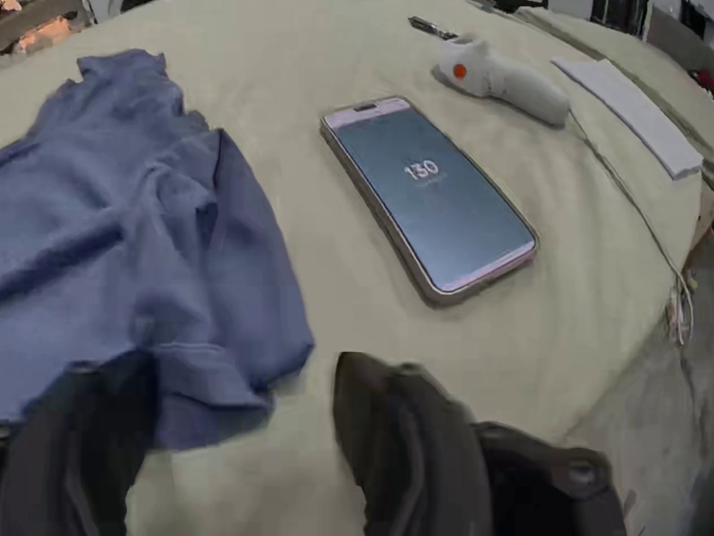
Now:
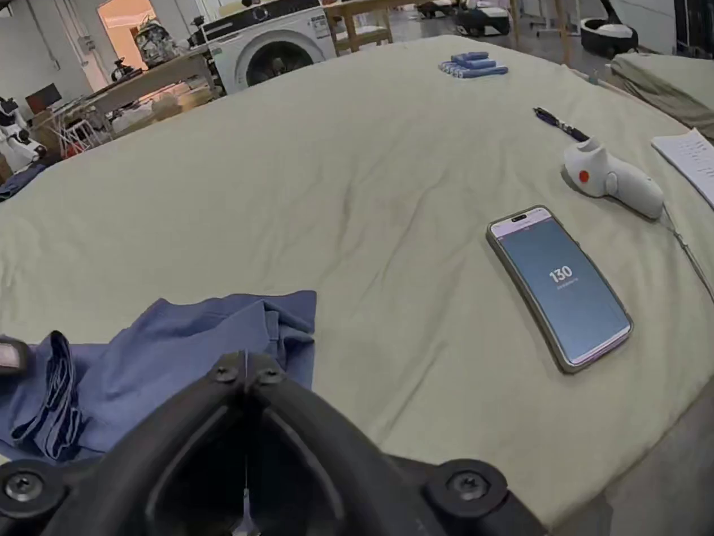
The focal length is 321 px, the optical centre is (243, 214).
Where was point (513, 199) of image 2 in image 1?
[363, 92]
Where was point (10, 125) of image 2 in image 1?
out of view
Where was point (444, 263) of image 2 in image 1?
[259, 163]
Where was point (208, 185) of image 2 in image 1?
[37, 111]
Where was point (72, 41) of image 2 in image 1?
out of view
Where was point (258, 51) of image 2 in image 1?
out of view
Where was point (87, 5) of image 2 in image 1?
out of view
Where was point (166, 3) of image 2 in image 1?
out of view
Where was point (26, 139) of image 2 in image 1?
out of view
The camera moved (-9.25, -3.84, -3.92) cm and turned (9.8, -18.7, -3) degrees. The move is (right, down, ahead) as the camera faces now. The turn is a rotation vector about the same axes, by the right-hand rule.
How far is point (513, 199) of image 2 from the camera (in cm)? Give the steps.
In image 1: (363, 92)
Lens distortion: too large to triangulate
Estimated depth ≈ 25.2 cm
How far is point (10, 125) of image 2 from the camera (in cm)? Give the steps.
In image 1: out of view, so can't triangulate
Estimated depth ≈ 330.5 cm
